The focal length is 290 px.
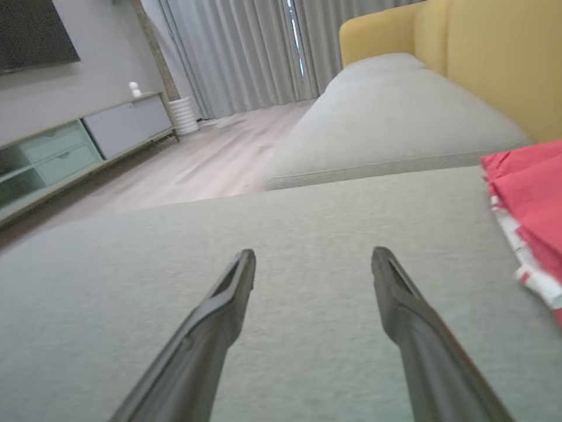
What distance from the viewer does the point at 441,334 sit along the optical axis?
2.55 inches

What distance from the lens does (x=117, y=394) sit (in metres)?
0.192

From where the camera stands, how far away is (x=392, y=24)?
7.322ft

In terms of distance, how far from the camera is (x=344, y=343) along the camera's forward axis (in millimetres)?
173

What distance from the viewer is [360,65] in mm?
1950

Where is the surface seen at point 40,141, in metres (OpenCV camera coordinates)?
(-1.486, -0.427, 1.917)

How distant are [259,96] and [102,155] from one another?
2.073 meters

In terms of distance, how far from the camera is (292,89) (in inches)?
141.60

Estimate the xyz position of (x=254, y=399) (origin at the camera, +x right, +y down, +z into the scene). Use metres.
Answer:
(-0.016, 0.110, 0.162)

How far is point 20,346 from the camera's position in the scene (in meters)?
0.267

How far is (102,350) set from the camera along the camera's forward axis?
230 mm

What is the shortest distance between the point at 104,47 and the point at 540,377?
357.2cm

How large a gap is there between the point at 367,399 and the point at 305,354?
4.6 centimetres

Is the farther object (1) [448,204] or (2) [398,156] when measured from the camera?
(2) [398,156]

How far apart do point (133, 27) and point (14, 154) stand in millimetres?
2059

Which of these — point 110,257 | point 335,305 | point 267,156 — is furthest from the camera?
point 267,156

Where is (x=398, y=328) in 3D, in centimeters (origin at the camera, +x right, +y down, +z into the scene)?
(3.4, 3.4, 7.7)

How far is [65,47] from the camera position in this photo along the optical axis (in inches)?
93.94

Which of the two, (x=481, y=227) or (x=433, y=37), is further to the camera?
(x=433, y=37)

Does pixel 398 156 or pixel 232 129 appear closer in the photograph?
pixel 398 156

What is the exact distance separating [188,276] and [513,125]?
62.3 centimetres

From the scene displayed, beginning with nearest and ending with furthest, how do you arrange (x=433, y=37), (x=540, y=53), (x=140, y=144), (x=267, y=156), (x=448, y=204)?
(x=448, y=204), (x=540, y=53), (x=433, y=37), (x=267, y=156), (x=140, y=144)

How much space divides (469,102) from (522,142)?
237mm
